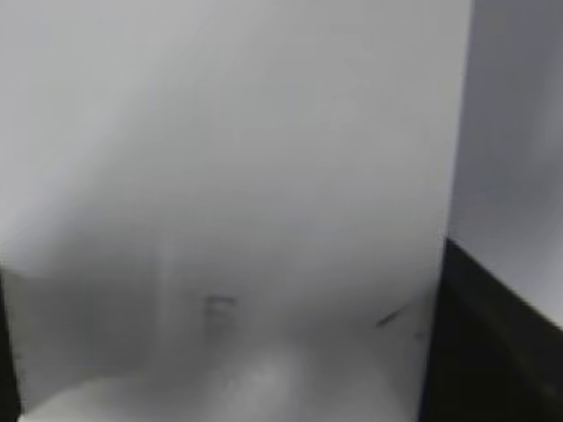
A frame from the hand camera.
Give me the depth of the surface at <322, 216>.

about 3.9 in

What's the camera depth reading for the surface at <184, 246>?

about 3.9 in

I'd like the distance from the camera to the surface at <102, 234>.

about 3.9 in

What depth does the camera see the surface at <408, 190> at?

about 3.9 in

